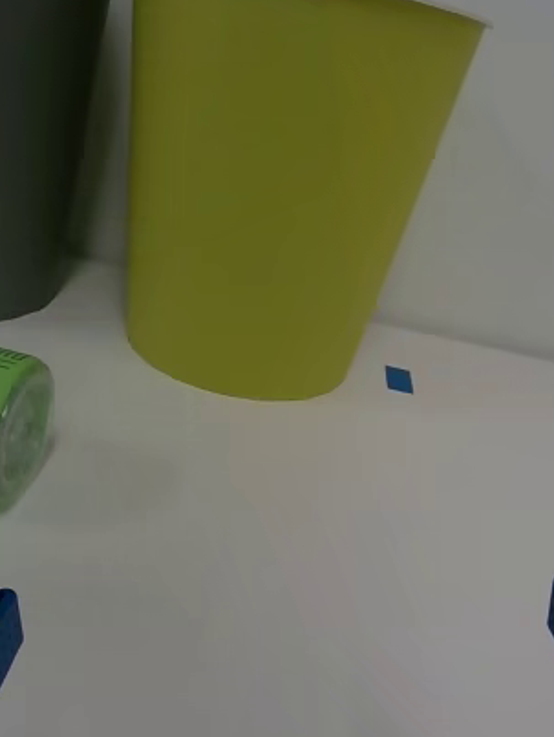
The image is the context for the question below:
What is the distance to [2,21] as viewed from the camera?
0.365 m

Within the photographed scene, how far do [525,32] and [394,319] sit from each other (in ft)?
0.762

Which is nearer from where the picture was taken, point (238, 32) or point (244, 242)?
point (238, 32)

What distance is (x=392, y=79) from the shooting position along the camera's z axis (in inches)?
13.74

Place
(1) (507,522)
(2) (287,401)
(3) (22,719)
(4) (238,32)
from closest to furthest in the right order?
1. (3) (22,719)
2. (4) (238,32)
3. (1) (507,522)
4. (2) (287,401)

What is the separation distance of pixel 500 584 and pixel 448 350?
28.2cm

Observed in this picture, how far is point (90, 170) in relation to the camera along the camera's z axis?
556mm

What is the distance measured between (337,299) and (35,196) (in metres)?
0.193

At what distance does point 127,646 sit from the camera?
0.840ft

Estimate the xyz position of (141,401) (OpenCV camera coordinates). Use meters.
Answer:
(-0.077, 0.019, 0.410)

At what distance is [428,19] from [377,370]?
0.807ft

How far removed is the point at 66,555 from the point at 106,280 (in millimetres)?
307

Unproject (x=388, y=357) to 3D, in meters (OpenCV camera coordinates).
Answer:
(0.085, -0.008, 0.546)

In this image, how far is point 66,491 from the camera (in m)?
0.326

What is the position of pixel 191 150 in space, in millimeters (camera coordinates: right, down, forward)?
(-44, -112, 374)

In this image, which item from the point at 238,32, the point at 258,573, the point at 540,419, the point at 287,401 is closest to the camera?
the point at 258,573

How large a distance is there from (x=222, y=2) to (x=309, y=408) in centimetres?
22.9

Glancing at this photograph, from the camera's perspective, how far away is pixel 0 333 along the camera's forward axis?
447 mm

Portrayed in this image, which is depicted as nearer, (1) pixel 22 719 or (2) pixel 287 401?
(1) pixel 22 719

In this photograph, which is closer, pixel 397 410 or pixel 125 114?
pixel 397 410

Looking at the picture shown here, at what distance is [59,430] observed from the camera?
367 millimetres

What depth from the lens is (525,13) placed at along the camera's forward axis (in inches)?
19.31

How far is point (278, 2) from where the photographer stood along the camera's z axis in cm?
32.6
